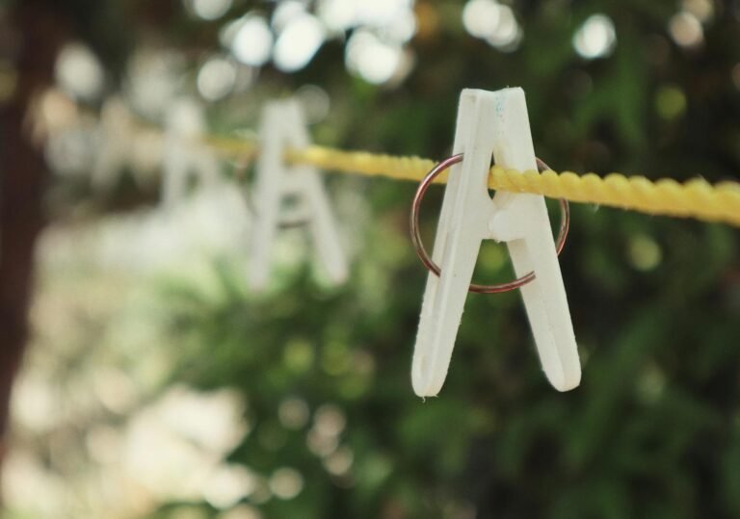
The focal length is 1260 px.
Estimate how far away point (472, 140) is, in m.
0.294
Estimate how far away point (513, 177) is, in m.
0.293
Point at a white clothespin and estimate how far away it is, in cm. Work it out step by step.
Pixel: (498, 224)
Edges: (489, 91), (492, 346)
Span in pixels = sqrt((492 - 489)^2 + (346 - 91)^2) = 255 px
Real span ≈ 6.0 cm
Distance = focal length * real span / span in pixels = 1260 * 6.0 / 255 = 29.6 cm
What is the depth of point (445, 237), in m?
0.301
